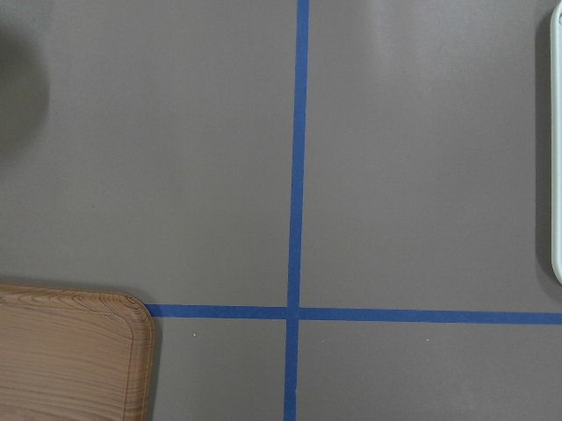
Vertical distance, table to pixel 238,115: 0.0 cm.
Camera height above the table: 33.5 cm.
